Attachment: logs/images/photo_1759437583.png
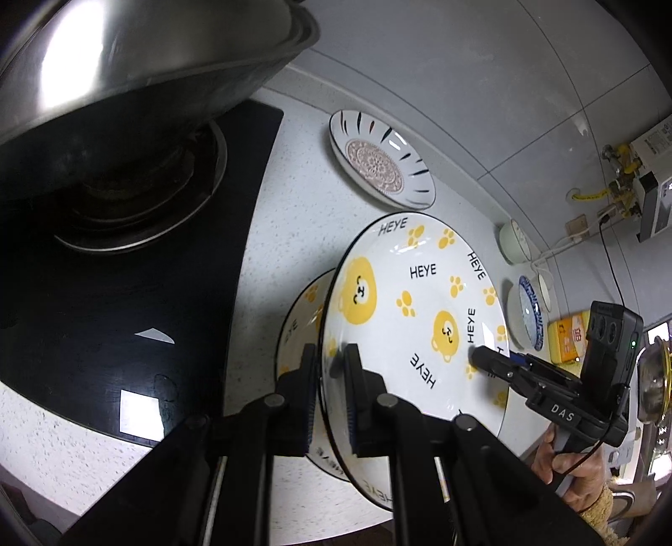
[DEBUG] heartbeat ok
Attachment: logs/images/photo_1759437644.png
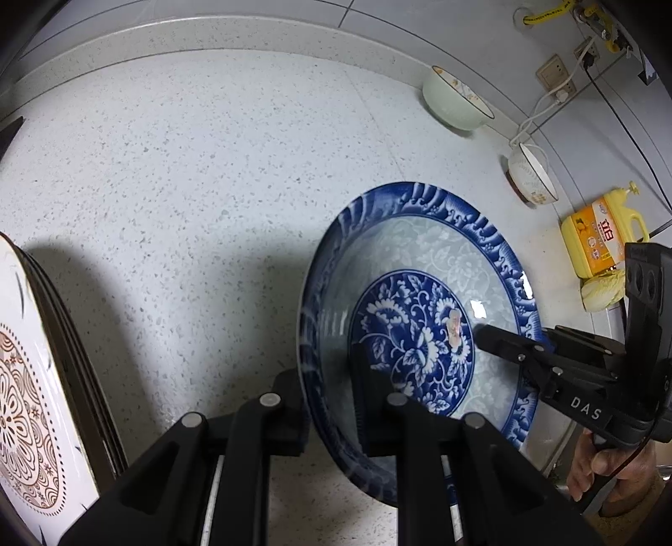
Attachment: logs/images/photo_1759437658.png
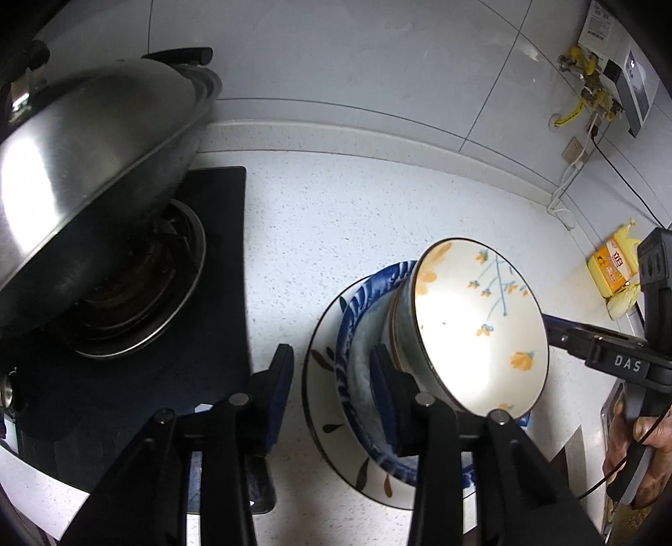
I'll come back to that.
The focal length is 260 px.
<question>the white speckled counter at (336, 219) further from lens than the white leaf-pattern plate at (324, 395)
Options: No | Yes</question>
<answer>Yes</answer>
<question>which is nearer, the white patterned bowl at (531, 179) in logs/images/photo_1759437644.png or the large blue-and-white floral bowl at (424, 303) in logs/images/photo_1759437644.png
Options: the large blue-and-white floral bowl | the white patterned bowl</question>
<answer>the large blue-and-white floral bowl</answer>
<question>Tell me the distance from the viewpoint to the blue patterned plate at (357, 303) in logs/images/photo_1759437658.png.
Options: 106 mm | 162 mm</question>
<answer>162 mm</answer>
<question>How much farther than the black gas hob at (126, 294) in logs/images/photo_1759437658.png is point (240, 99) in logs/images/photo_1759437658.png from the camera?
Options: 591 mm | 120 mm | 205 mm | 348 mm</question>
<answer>120 mm</answer>
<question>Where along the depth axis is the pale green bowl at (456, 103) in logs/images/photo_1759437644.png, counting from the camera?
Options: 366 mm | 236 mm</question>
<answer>236 mm</answer>
